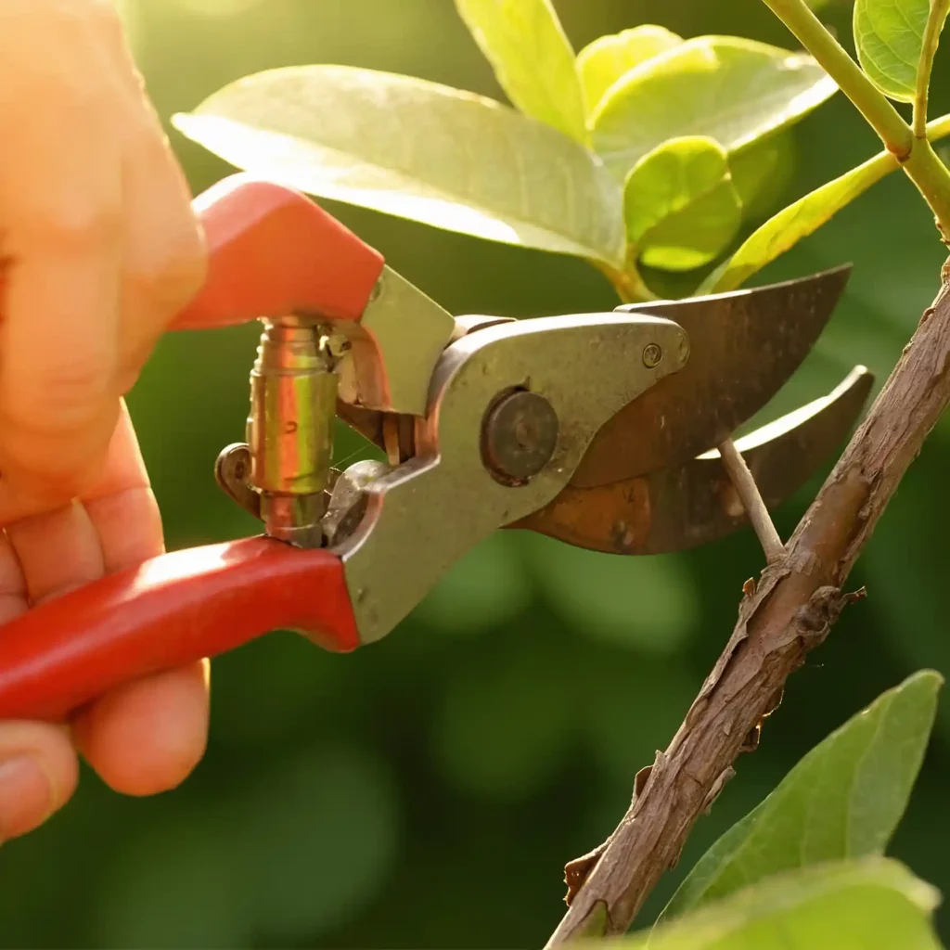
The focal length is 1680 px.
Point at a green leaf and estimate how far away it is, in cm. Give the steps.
Position in the image: (417, 157)
Edge pixels: (182, 115), (619, 210)
Span in pixels = sqrt((619 - 182)**2 + (210 - 115)**2) = 447 px
Actual span ~ 7.3 cm
Distance = focal length * actual span / span in pixels = 1680 * 7.3 / 447 = 27.4 cm
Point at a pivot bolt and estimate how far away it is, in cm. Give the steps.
Position in the image: (519, 436)
Edge pixels: (506, 483), (531, 392)
Span in pixels = sqrt((531 - 506)**2 + (483 - 392)**2) = 94 px
Actual span ~ 1.5 cm
Distance = focal length * actual span / span in pixels = 1680 * 1.5 / 94 = 26.8 cm
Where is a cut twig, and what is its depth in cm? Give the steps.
Position in the image: (751, 501)
Edge pixels: (725, 441), (778, 558)
Span in pixels = sqrt((778 - 725)**2 + (558 - 441)**2) = 128 px
Actual span ~ 2.1 cm
Distance = focal length * actual span / span in pixels = 1680 * 2.1 / 128 = 27.6 cm
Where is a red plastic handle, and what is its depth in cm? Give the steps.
Position in the image: (276, 258)
Edge pixels: (207, 246), (378, 275)
Span in pixels = sqrt((378 - 207)**2 + (275 - 246)**2) = 173 px
Actual span ~ 2.6 cm
Distance = focal length * actual span / span in pixels = 1680 * 2.6 / 173 = 25.2 cm
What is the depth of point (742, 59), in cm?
30.2
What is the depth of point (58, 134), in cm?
22.7
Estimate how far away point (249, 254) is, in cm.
24.6
